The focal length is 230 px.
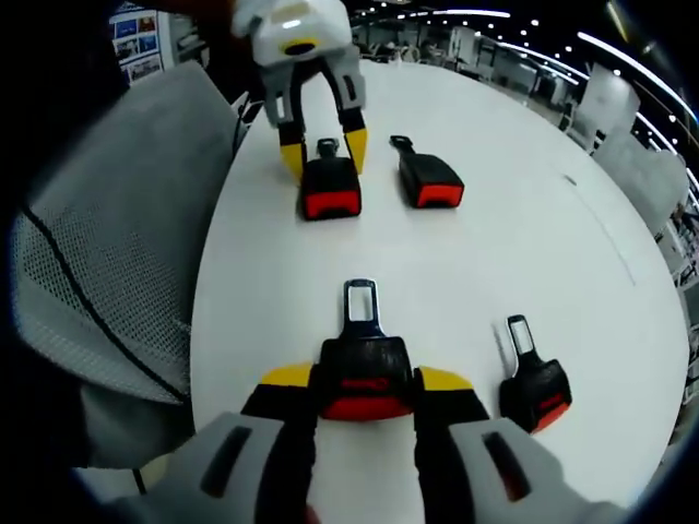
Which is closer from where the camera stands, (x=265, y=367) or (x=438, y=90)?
(x=265, y=367)

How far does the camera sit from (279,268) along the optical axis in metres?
0.171

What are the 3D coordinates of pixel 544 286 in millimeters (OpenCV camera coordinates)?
(177, 18, 166)

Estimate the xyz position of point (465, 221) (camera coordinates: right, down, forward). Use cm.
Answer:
(10.6, -4.5, 20.5)

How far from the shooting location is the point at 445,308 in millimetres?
156

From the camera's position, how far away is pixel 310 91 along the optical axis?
18.55 inches

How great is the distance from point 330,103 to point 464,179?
33.6cm

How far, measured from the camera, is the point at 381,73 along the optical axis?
66.2cm

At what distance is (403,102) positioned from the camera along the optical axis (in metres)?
0.417

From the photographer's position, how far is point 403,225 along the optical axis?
0.198 m

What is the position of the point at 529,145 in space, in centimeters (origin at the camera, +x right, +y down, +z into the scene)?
(38.9, -27.5, 36.1)

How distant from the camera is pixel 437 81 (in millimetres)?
667

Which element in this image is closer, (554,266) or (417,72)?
(554,266)

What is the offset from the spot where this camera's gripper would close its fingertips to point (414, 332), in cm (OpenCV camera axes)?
(3.4, -1.9, 2.1)

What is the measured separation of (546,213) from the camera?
0.226 m

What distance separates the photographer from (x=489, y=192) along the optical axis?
235 millimetres

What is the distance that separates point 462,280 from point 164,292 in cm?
24.9

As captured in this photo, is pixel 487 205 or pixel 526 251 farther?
pixel 487 205

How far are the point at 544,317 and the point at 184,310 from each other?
315mm

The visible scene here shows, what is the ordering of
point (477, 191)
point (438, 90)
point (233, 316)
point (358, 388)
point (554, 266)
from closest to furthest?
1. point (358, 388)
2. point (233, 316)
3. point (554, 266)
4. point (477, 191)
5. point (438, 90)

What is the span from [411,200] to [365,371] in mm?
163

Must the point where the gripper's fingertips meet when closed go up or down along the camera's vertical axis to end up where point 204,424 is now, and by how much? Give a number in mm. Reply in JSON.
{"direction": "down", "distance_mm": 43}

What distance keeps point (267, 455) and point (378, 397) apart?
67mm

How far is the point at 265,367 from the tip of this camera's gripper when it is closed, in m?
0.062

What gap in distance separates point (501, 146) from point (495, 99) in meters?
0.603

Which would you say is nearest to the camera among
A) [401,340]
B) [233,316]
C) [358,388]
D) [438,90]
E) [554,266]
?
[358,388]

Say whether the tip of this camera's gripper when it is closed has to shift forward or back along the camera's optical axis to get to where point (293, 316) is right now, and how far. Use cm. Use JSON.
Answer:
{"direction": "forward", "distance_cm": 2.5}
